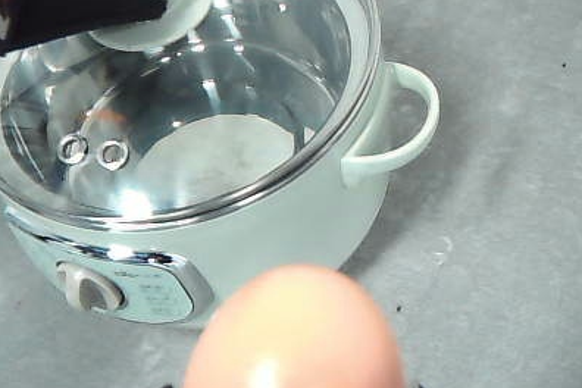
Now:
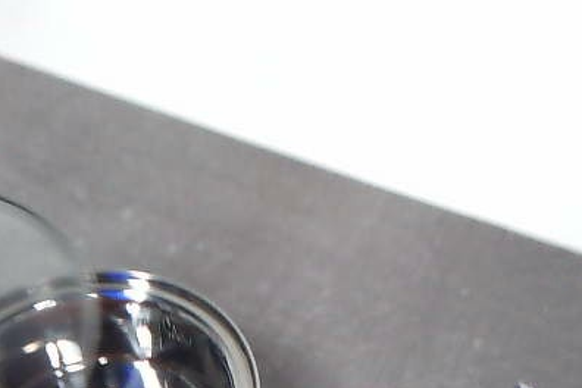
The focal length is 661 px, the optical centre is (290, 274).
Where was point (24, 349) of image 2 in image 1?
hidden
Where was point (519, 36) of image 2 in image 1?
out of view
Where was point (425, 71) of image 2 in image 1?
out of view
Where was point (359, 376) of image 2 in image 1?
[511, 54]
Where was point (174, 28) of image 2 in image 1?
out of view
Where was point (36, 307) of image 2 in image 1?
out of view
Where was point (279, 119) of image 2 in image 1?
out of view
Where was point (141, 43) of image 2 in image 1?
out of view
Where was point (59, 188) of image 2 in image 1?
out of view
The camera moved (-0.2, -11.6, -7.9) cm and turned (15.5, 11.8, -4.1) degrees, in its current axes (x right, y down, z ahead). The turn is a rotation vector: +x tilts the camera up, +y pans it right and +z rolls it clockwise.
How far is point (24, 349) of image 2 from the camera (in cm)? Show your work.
Match in image 1: hidden, so can't triangulate
Estimated depth ≈ 51.5 cm
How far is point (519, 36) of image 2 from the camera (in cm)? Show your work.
Match in image 1: out of view, so can't triangulate
Estimated depth ≈ 66.5 cm
